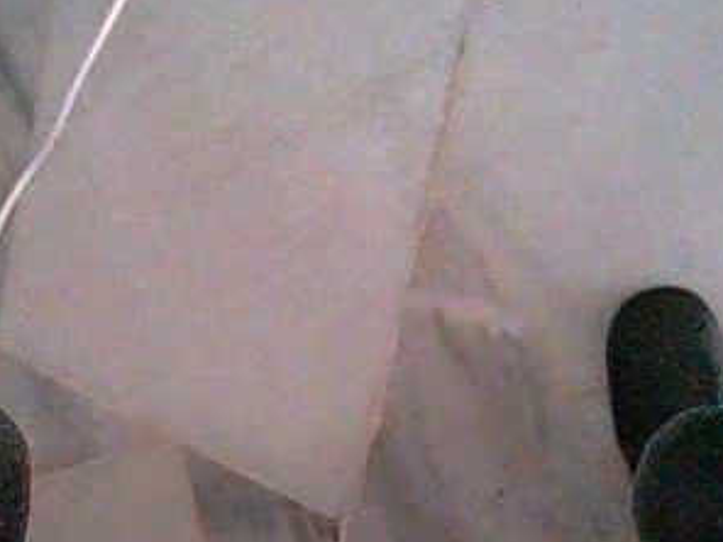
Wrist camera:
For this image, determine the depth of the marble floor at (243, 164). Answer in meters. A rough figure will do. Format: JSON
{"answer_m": 0.69}
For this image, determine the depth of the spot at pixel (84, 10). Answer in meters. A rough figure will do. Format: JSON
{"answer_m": 0.71}
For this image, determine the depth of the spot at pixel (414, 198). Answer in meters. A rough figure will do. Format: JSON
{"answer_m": 0.66}
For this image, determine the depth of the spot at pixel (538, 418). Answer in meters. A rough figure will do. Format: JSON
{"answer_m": 0.65}
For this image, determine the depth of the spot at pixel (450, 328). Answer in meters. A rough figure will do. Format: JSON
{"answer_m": 0.66}
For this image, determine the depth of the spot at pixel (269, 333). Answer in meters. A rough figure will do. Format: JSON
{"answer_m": 0.68}
